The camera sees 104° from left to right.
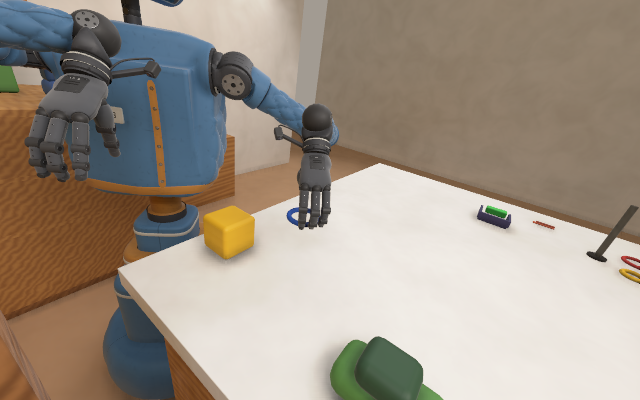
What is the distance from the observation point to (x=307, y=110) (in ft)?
1.861

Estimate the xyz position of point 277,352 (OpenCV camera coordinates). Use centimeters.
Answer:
(-7.7, 27.7, 46.0)

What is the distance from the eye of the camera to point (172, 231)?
0.883 metres

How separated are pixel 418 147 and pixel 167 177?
4448 mm

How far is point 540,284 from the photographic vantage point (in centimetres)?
75.6

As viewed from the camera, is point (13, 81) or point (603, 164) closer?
point (13, 81)

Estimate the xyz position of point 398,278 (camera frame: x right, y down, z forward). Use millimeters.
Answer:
(214, 214, 689)

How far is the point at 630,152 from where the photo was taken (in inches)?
121.57

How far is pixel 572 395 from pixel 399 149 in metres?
4.559

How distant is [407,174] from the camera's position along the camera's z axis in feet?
5.181

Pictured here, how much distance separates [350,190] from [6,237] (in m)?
1.515

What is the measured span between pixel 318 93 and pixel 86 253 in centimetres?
493.4

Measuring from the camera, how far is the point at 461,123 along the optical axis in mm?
4029

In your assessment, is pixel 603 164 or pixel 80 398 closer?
pixel 80 398

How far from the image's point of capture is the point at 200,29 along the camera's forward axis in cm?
225.1

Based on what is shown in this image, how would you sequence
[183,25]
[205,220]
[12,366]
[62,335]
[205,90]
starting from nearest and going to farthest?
[12,366]
[205,220]
[205,90]
[62,335]
[183,25]

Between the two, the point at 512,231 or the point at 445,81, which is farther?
the point at 445,81

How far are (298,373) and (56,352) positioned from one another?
4.414ft

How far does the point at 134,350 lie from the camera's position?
3.168 feet

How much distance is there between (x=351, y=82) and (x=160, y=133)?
481.4 centimetres

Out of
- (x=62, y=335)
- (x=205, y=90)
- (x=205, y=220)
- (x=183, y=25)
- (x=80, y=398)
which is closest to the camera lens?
(x=205, y=220)

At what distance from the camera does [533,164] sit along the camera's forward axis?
11.979ft

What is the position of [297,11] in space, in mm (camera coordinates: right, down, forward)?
(-269, -2255, 3025)
